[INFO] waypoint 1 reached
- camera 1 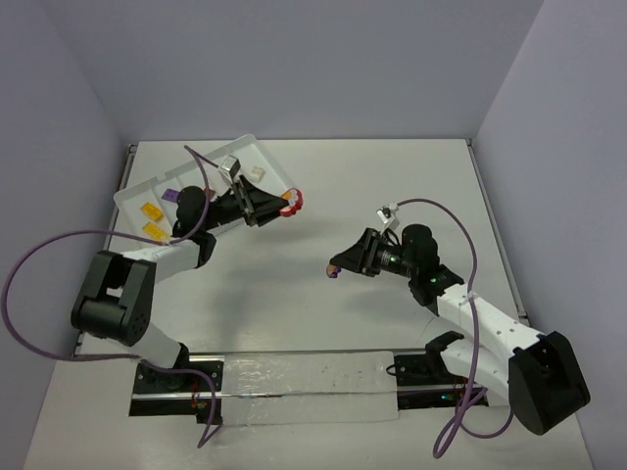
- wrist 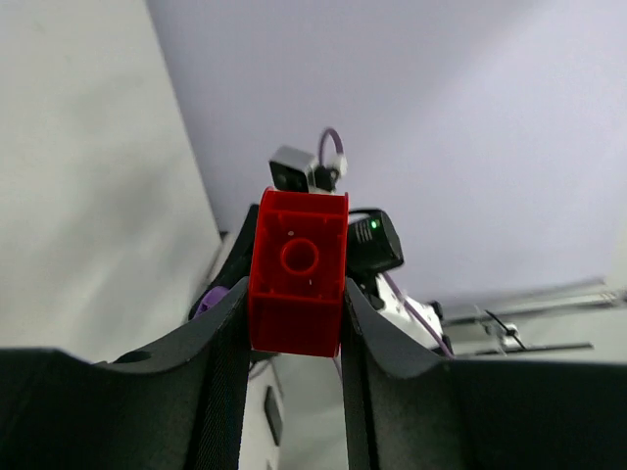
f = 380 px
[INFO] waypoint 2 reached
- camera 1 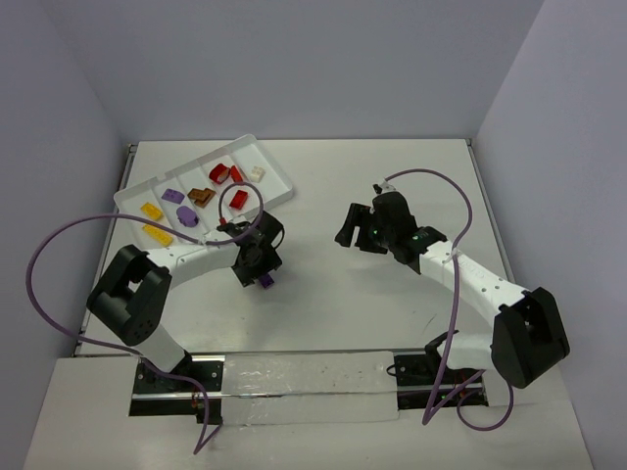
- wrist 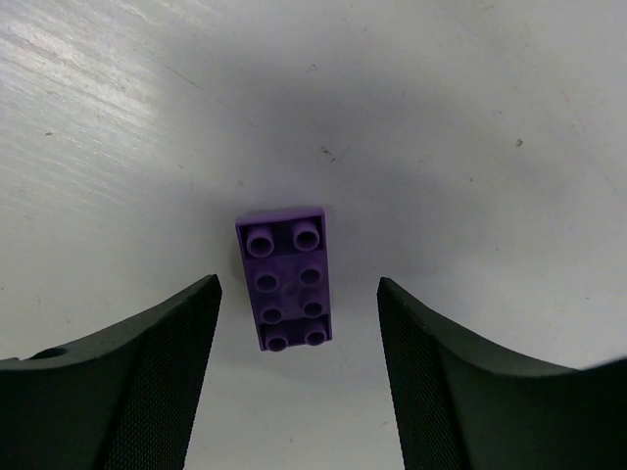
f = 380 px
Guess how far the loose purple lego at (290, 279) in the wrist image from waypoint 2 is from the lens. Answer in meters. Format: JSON {"answer_m": 0.148}
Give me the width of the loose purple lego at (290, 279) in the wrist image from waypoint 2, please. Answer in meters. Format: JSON {"answer_m": 0.032}
